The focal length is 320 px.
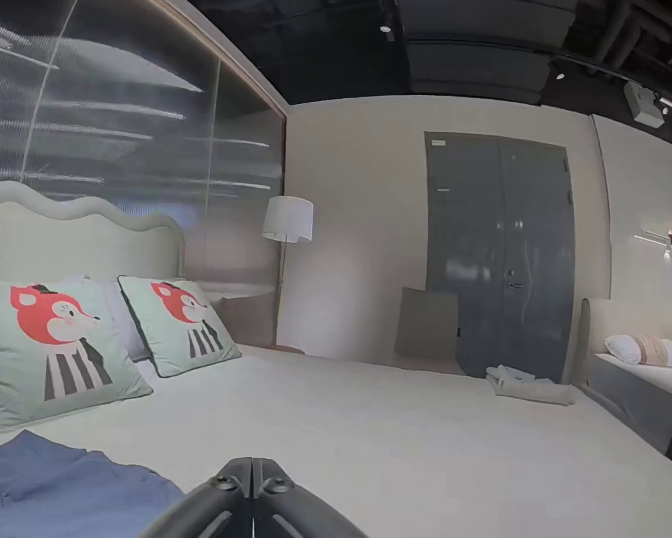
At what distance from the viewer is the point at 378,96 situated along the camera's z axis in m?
2.993

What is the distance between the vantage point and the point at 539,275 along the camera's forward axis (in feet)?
8.451

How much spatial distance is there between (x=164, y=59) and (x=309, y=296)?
2263 millimetres

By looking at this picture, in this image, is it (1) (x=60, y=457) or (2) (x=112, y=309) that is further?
(2) (x=112, y=309)

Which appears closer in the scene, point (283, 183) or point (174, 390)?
point (174, 390)

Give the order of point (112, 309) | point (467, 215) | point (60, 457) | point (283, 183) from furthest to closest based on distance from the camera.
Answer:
point (283, 183), point (467, 215), point (112, 309), point (60, 457)

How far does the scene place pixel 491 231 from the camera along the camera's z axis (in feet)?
8.853

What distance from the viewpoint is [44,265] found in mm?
790

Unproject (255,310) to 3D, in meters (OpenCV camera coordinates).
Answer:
(-0.680, 0.342, 2.601)

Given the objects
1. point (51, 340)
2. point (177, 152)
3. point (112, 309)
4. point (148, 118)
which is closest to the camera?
point (51, 340)

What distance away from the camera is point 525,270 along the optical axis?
2.608 meters

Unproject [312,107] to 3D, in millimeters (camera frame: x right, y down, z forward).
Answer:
(-174, -1714, 3148)

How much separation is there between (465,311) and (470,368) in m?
0.505

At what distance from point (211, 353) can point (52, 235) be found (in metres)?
0.763

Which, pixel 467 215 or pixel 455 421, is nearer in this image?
pixel 455 421

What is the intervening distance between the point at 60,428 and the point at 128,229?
105.1 cm

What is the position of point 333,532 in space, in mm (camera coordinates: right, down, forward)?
(3, 61, 58)

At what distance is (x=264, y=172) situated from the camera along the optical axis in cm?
275.1

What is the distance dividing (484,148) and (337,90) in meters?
1.562

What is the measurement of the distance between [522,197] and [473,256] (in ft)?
2.471

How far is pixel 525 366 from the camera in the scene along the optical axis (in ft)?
8.345

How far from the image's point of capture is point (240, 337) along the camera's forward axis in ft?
7.765

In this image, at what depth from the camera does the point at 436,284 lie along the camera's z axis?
2.766 m
